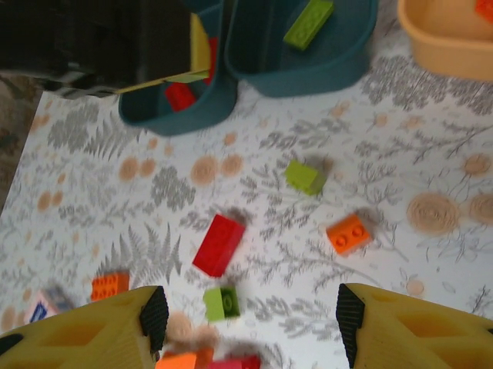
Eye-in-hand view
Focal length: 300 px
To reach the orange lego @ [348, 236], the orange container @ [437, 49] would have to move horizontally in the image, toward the left.
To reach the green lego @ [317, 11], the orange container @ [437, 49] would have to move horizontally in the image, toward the left.
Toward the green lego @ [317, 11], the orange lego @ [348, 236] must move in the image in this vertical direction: up.
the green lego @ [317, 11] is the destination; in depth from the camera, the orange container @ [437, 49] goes farther
